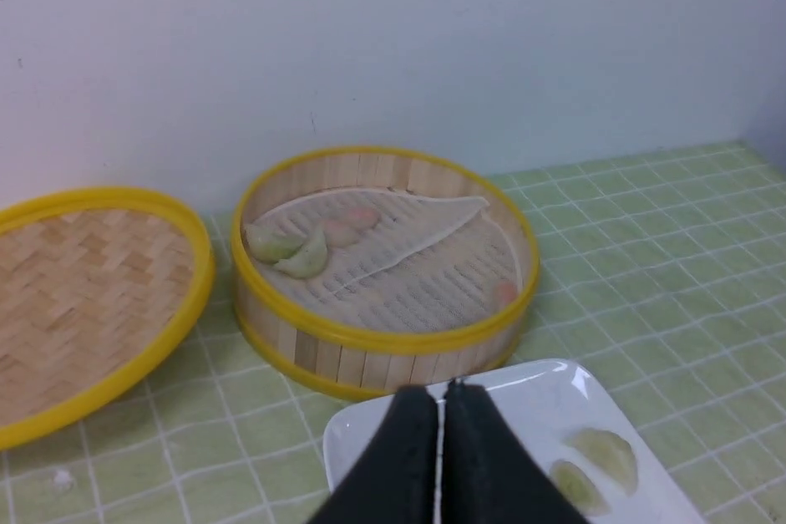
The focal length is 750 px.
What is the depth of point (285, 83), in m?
0.664
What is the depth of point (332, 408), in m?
0.565
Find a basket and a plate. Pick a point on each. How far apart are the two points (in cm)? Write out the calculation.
Basket: at (352, 361), depth ≈ 54.7 cm
Plate: at (552, 400), depth ≈ 59.5 cm
Offset in the image plane ≈ 15.8 cm
Depth offset = 59.5 - 54.7 = 4.8 cm
Distance = sqrt(offset in the image plane^2 + depth offset^2) = sqrt(15.8^2 + 4.8^2) = 16.5 cm
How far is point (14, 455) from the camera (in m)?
0.495
